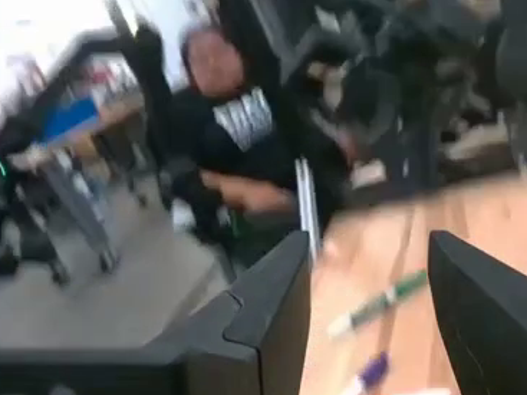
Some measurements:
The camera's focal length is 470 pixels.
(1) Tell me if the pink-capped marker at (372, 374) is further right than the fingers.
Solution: yes
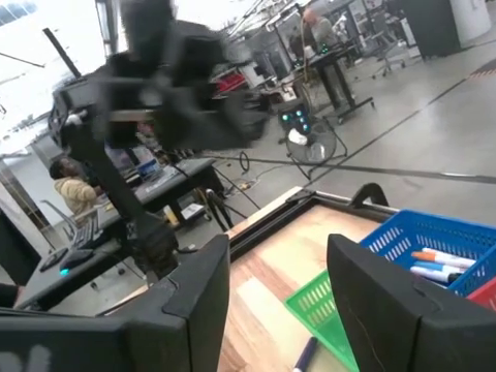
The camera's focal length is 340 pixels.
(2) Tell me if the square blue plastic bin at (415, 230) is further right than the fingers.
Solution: yes
